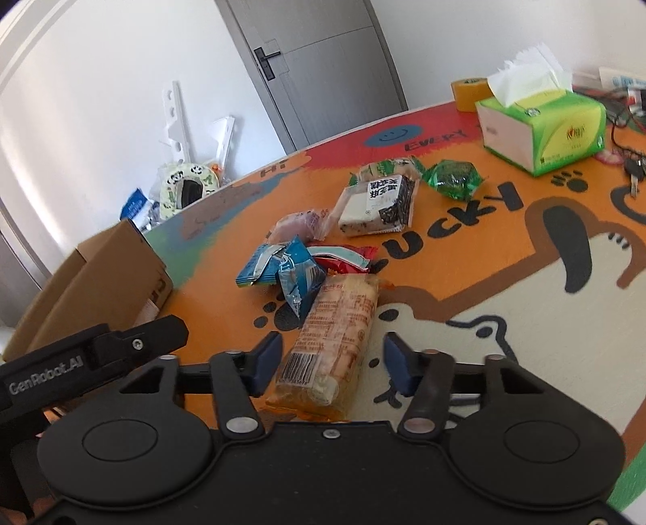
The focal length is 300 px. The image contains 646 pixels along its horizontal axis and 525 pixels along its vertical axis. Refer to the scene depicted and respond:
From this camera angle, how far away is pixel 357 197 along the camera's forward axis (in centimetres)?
26.3

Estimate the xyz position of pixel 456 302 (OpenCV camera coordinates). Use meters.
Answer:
(0.076, 0.022, 0.172)

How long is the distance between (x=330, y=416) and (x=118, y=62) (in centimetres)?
223.6

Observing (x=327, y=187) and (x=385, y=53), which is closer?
(x=327, y=187)

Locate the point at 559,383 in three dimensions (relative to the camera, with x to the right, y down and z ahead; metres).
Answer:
(0.111, 0.058, 0.108)

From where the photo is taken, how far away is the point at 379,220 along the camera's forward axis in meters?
0.24

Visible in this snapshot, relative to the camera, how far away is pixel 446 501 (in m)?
0.04

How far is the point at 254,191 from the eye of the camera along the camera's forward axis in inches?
17.99

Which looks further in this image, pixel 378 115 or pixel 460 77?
pixel 378 115

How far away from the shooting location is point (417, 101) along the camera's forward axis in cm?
155.5

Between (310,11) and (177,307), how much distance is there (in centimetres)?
188.1

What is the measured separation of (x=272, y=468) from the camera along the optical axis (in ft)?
0.15

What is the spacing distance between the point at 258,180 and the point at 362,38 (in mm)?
1620

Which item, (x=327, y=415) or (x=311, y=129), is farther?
(x=311, y=129)

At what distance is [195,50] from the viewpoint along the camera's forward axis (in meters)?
1.34

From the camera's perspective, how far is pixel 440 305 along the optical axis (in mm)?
175

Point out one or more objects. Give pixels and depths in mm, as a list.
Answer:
- green sweet (454, 177): 226 mm
- green tissue box (545, 129): 197 mm
- pink packet (301, 221): 264 mm
- orange mat (464, 250): 201 mm
- black-and-white bar (380, 205): 234 mm
- long biscuit packet (337, 335): 136 mm

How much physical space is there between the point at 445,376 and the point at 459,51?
4.207 ft
